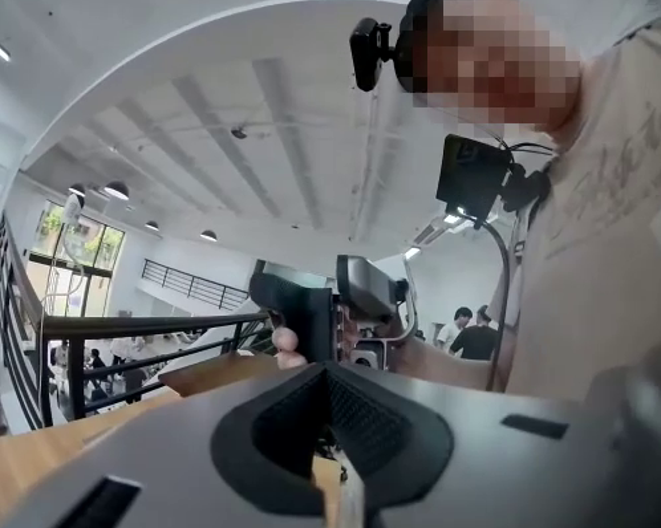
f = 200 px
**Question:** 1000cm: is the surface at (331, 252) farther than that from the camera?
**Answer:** nope

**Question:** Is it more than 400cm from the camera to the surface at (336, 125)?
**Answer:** nope

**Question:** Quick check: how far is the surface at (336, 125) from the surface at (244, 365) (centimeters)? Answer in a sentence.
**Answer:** I get 293cm.

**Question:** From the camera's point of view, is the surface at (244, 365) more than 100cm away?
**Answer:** yep

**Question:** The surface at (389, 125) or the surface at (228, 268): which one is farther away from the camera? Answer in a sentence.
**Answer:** The surface at (228, 268) lies farther out.

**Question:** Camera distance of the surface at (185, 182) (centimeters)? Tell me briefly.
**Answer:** Roughly 416cm from the viewpoint.

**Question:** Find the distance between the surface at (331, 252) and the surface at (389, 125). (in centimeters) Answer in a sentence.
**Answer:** It comes to 396cm.

